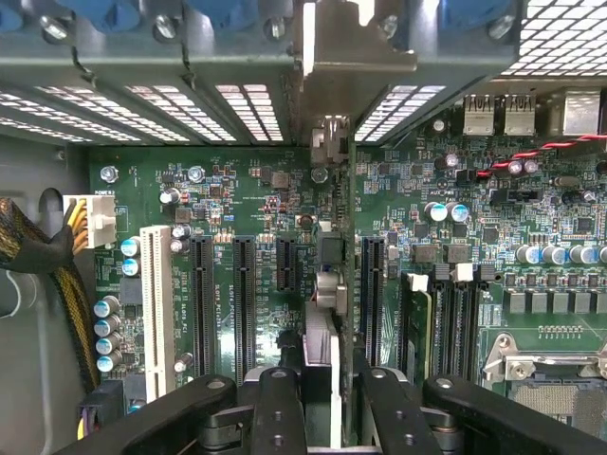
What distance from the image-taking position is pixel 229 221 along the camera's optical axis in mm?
179

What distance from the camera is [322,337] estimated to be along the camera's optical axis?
12.5 centimetres

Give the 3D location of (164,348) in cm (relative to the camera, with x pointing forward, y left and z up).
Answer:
(17.2, 6.4, -5.4)

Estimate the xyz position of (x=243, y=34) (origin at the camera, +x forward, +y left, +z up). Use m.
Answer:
(0.067, 0.011, 0.036)

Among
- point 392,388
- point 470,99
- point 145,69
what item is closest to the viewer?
point 145,69

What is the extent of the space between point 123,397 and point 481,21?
0.206 meters

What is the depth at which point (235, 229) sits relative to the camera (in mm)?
179

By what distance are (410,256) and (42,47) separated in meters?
0.157

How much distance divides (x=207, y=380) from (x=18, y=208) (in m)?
0.092

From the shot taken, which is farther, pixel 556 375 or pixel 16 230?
pixel 556 375

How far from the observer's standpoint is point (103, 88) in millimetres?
84

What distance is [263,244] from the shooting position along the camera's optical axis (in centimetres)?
17.9

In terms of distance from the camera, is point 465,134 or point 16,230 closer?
point 16,230

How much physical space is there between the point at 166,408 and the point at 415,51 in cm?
9.4

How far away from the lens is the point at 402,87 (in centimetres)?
8.3

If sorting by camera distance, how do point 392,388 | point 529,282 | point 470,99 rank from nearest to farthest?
point 392,388, point 470,99, point 529,282

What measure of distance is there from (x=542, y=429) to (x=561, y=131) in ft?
0.398

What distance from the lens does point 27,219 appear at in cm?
13.4

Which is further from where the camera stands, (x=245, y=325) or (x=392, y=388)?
(x=245, y=325)

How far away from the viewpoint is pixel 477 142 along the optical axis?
174mm

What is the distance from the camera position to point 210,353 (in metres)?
0.182

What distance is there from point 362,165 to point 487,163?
59mm

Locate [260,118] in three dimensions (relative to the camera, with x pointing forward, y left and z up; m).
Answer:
(0.119, 0.013, 0.036)
